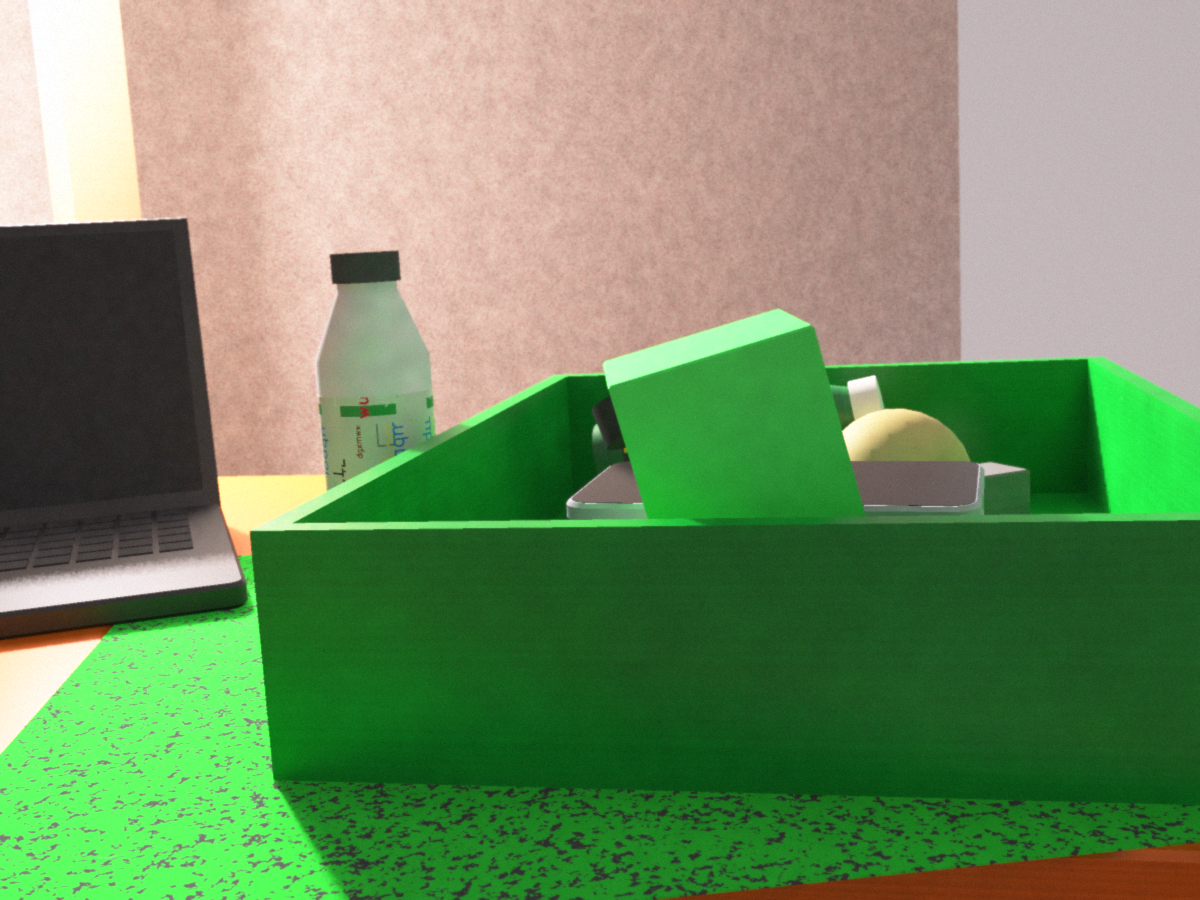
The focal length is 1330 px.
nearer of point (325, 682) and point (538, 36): point (325, 682)
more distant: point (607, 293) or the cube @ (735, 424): point (607, 293)
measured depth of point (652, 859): 32.8 cm
